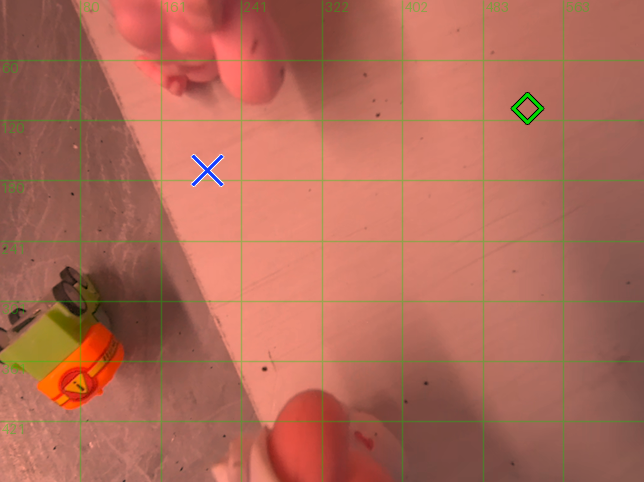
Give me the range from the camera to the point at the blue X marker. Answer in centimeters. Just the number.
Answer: 13.1
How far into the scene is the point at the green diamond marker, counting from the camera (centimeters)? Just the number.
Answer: 14.6
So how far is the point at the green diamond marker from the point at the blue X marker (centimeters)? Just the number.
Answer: 10.6
